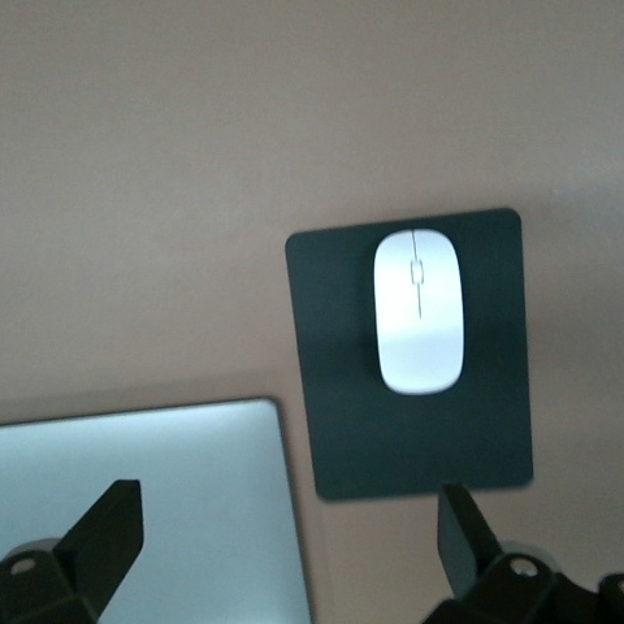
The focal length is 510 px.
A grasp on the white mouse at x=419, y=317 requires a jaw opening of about 0.057 meters.
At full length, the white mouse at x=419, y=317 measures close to 0.113 meters.
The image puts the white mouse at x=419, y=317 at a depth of 0.341 meters.
